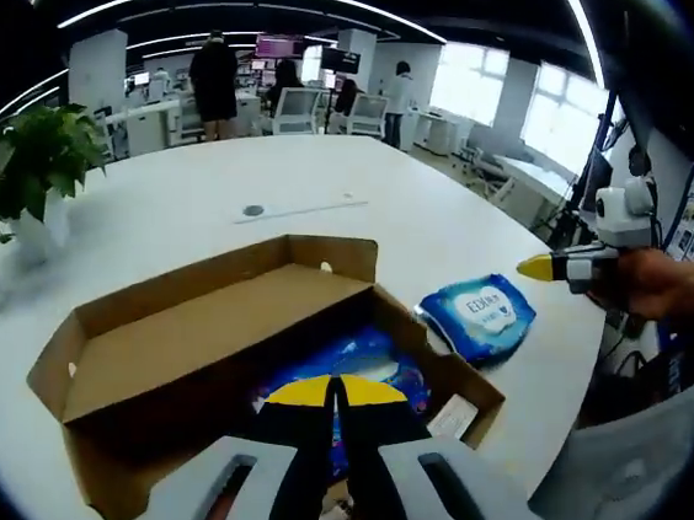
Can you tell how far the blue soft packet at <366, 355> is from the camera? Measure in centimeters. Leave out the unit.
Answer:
21.1
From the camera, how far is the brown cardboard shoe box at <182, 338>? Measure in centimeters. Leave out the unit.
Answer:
17.6
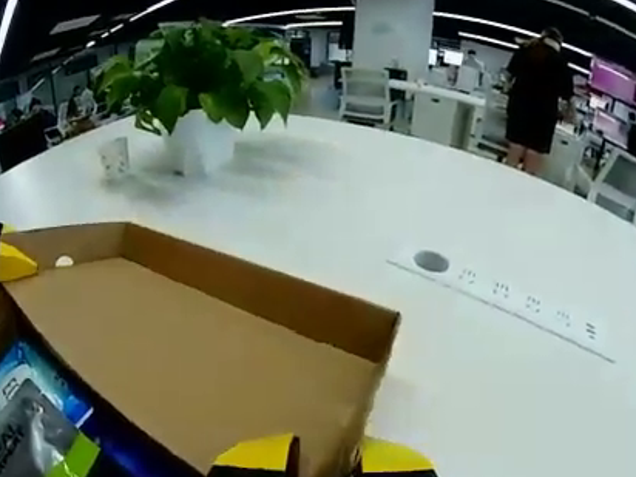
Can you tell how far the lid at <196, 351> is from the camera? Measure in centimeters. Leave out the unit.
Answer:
18.4
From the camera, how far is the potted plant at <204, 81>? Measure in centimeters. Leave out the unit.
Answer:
45.3
